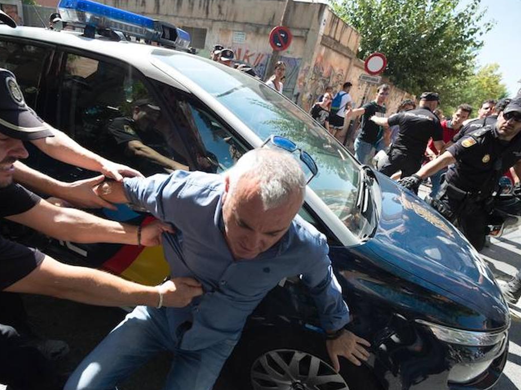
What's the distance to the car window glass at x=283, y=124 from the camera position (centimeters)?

186.2 cm

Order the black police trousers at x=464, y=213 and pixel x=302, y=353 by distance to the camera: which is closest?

pixel x=302, y=353

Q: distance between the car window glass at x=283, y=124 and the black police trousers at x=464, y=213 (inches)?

72.0 in

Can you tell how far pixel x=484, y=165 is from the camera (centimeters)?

271.3 cm

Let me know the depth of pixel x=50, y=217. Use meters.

1.490 m

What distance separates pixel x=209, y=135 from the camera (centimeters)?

158.4 cm

